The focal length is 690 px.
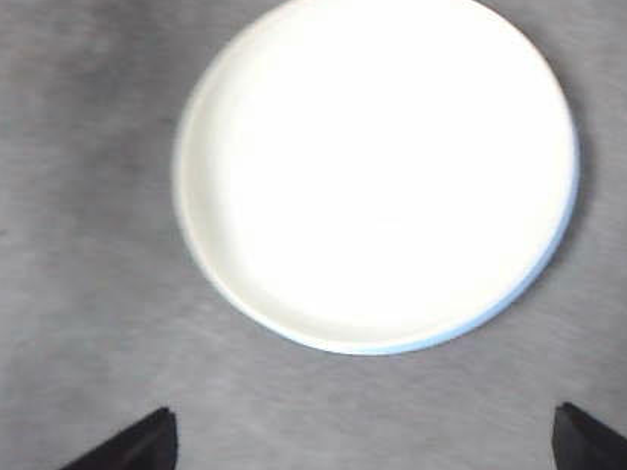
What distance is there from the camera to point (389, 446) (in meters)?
0.336

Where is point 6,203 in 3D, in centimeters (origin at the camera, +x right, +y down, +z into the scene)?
(-18.8, -1.9, 44.2)

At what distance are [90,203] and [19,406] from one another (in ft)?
0.402

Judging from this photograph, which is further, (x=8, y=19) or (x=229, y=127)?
(x=8, y=19)

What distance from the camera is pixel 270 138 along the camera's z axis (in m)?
0.402

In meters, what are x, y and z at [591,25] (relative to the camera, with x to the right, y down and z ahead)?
(0.157, -0.119, 0.385)

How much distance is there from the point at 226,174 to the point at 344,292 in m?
0.099

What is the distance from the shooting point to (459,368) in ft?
1.119

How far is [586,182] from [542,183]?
0.092ft

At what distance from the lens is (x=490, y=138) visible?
14.65 inches

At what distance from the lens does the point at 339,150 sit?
39.2cm

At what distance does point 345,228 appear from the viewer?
0.376 meters

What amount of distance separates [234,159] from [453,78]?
0.134 m

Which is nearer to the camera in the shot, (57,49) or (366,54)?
(366,54)

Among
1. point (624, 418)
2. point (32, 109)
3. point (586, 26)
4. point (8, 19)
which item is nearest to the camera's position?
point (624, 418)

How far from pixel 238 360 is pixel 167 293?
0.194 ft

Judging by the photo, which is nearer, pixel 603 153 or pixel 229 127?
pixel 603 153

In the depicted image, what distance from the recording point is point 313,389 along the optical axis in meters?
0.356

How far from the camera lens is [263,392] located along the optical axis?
1.190ft

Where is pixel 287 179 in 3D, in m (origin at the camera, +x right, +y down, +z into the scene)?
(-0.014, -0.031, 0.392)

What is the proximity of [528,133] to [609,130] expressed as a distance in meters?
0.044

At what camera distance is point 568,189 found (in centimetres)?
33.4

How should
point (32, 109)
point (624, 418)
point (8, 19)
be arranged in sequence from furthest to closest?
point (8, 19) > point (32, 109) > point (624, 418)
